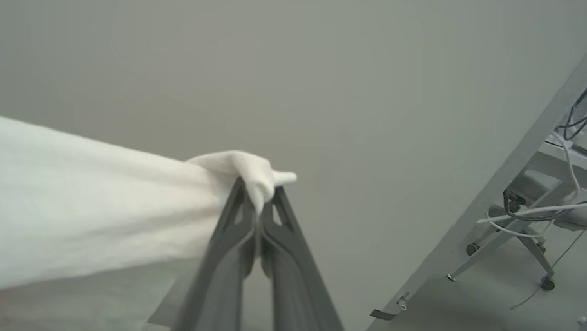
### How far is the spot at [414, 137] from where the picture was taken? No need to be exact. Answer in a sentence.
The spot at [414, 137] is at a depth of 447 mm.

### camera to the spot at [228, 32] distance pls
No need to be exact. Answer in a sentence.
In this image, the depth of the spot at [228, 32] is roughly 378 mm.

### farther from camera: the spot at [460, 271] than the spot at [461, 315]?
Yep

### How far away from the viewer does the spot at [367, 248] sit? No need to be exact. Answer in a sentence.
The image puts the spot at [367, 248] at a depth of 551 mm.

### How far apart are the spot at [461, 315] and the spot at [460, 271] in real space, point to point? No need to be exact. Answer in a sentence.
The distance from the spot at [461, 315] to the spot at [460, 271] is 304 mm.

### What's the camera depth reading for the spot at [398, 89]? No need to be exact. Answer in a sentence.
The estimated depth of the spot at [398, 89] from the camera is 414 mm.

